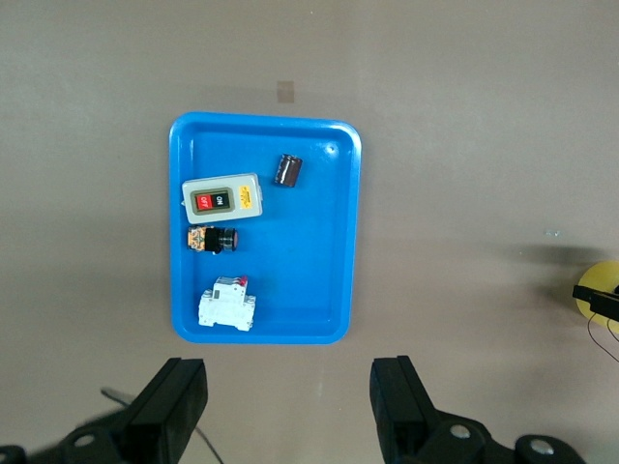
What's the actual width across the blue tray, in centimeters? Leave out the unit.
26.2
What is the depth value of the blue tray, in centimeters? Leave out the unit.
57.4
